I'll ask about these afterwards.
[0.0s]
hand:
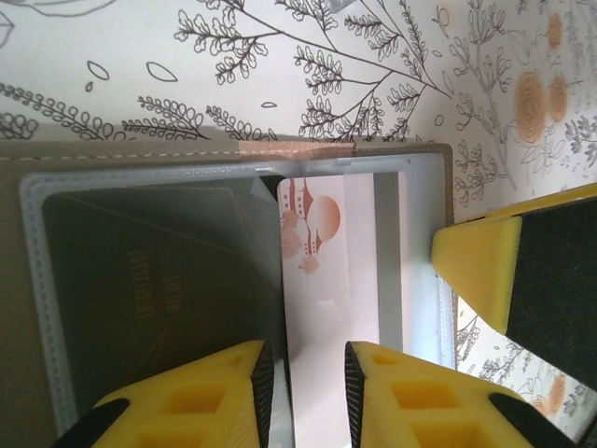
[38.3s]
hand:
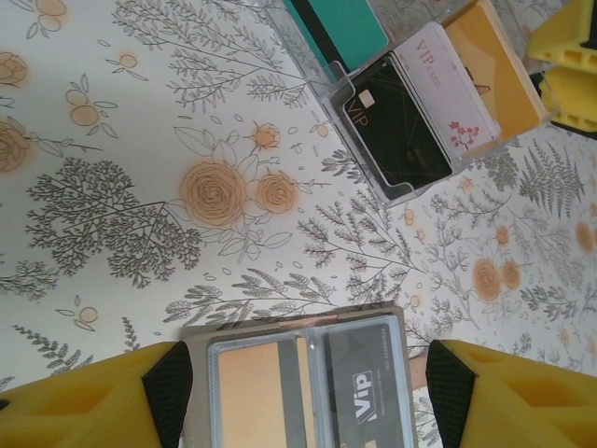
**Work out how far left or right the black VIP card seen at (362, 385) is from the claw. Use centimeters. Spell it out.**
four centimetres right

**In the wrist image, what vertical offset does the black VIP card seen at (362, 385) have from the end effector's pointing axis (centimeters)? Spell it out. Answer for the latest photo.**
twelve centimetres down

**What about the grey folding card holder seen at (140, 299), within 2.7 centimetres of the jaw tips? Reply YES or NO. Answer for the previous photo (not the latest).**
NO

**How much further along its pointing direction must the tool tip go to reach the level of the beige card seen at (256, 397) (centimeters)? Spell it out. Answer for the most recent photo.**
seven centimetres

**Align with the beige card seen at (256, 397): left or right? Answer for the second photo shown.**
left

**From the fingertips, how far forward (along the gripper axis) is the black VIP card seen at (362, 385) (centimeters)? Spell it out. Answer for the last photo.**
ten centimetres

